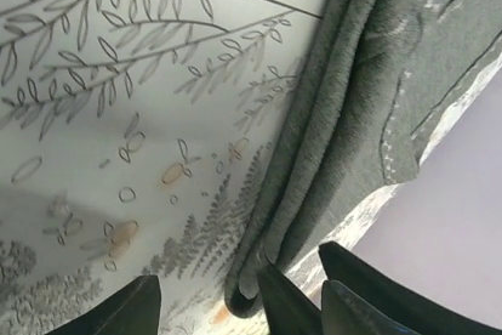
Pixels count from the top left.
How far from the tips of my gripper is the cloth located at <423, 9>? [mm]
Roughly 113 millimetres
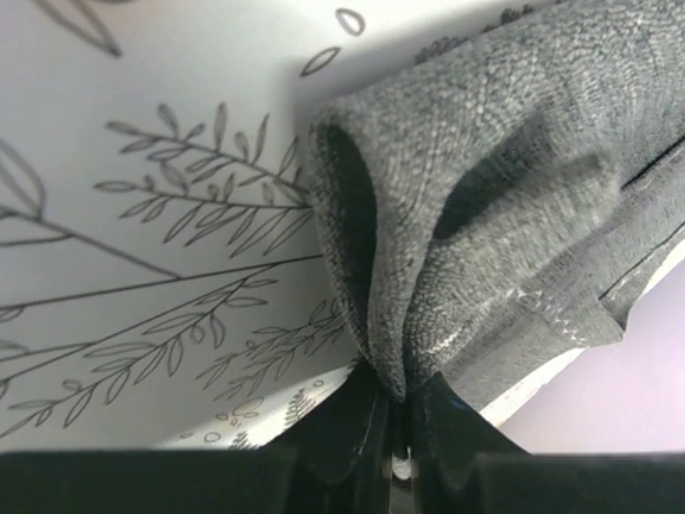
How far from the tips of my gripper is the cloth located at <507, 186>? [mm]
Roughly 67 millimetres
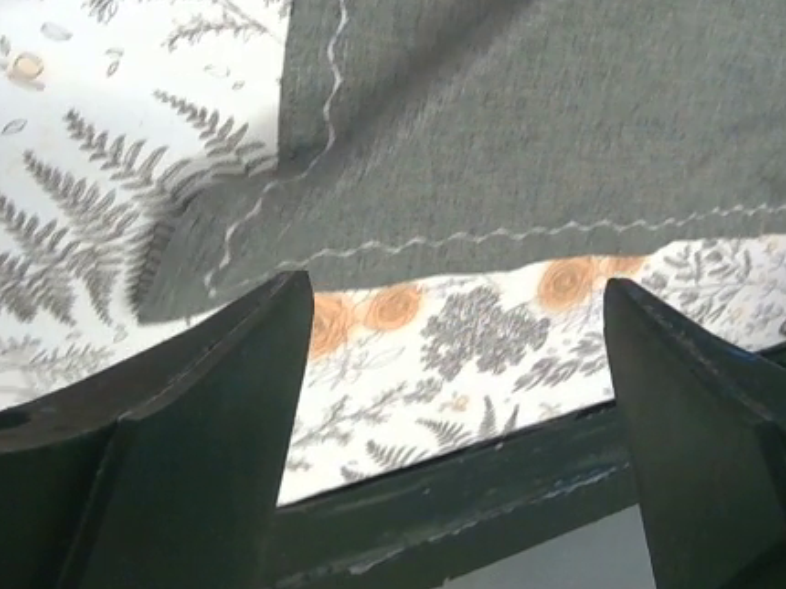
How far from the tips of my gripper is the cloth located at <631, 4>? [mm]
Roughly 225 millimetres
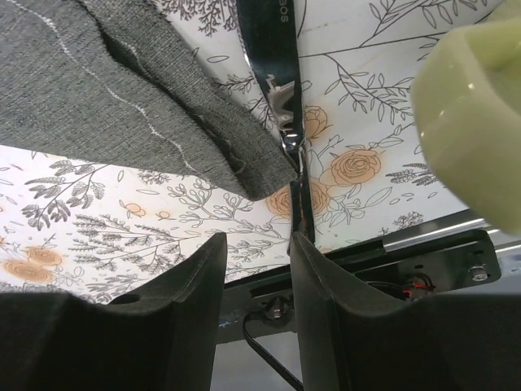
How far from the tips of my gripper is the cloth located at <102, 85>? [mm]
Roughly 98 millimetres
